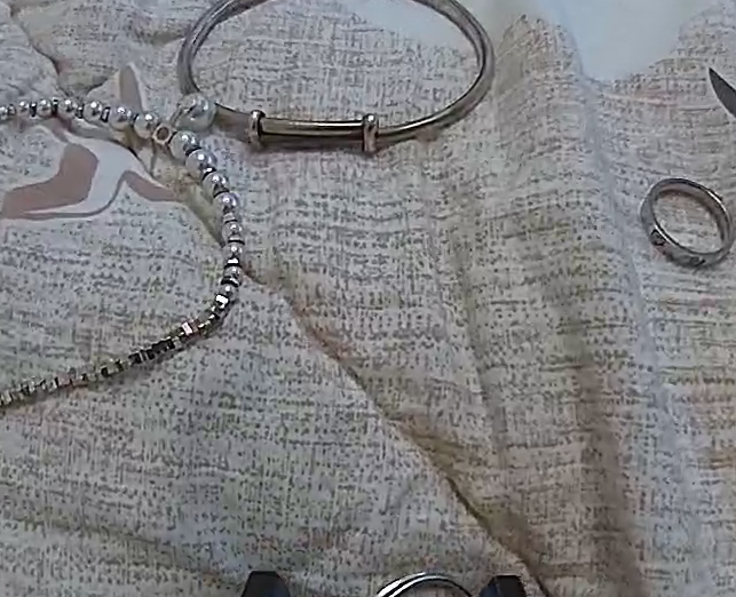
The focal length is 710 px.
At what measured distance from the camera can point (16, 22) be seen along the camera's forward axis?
0.500 ft

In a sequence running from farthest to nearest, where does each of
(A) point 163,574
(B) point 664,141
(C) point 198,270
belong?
1. (B) point 664,141
2. (C) point 198,270
3. (A) point 163,574

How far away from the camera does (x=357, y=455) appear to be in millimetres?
109

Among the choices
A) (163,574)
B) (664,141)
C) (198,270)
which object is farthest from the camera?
(664,141)

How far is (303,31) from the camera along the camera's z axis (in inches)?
6.11

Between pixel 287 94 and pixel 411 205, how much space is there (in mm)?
38

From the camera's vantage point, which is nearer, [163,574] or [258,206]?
[163,574]

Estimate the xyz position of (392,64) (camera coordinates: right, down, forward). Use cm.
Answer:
(0.5, -5.2, 15.0)

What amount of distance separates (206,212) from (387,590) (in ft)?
0.240

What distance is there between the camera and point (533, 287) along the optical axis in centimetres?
12.2

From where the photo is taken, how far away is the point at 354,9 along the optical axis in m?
0.160

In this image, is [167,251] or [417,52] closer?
[167,251]

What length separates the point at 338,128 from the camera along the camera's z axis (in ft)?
0.452

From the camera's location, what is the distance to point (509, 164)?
0.136m

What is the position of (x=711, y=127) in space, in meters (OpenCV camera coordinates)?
(0.078, -0.042, 0.147)

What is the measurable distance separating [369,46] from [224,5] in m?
0.038

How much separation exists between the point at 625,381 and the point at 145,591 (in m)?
0.086

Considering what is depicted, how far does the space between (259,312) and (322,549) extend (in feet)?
0.133

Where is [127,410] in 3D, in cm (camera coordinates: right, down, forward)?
(-3.9, 1.7, 10.8)

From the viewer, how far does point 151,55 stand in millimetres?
148

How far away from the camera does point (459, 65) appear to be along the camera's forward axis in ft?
0.496

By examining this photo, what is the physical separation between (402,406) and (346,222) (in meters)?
0.036

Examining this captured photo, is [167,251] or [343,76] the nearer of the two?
[167,251]
